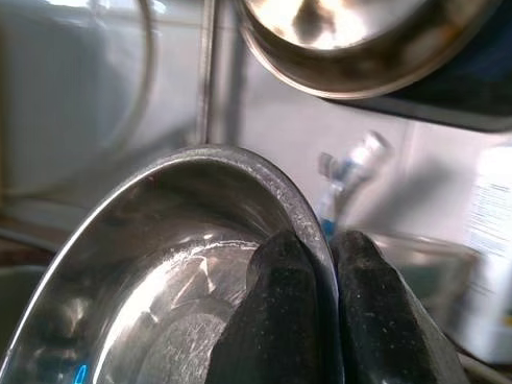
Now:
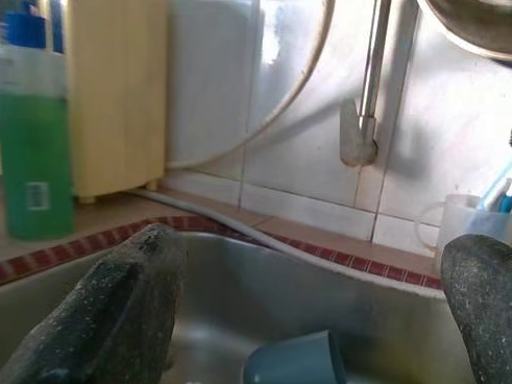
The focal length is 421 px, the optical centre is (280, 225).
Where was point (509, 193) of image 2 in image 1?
[329, 218]
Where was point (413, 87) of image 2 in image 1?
[249, 116]
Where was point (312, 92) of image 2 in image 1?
[155, 119]
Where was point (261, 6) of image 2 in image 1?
[98, 30]
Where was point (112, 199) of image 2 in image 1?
out of view
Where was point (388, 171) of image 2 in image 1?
hidden
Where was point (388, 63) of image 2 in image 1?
[224, 93]
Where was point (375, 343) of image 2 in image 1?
hidden
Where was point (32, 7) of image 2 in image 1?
out of view
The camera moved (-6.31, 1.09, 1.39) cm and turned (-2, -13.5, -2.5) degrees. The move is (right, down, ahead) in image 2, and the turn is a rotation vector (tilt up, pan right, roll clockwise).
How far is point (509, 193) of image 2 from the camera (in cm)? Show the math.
Same point in image 1: (329, 218)
Lens distortion: small
Corrected for the turn = (329, 218) rotated by (2, 13.5, 2.5) degrees = (435, 207)
Shift in x = 435 - 509 = -74 px
Pixels from centre = 435 - 280 = 155 px
Depth = (focal length * move right - pixels from centre * move ahead) / shift = (421 * (-6.31) - 155 * 1.39) / (-74) = (-2656.51 - 215.45) / (-74) = -2871.96 / (-74) = 38.8 cm
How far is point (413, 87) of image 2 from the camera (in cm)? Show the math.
Same point in image 1: (249, 116)
Lens distortion: small
Corrected for the turn = (249, 116) rotated by (2, 13.5, 2.5) degrees = (354, 100)
Shift in x = 354 - 413 = -59 px
Pixels from centre = 354 - 280 = 74 px
Depth = (focal length * move right - pixels from centre * move ahead) / shift = (421 * (-6.31) - 74 * 1.39) / (-59) = (-2656.51 - 102.86) / (-59) = -2759.37 / (-59) = 46.8 cm
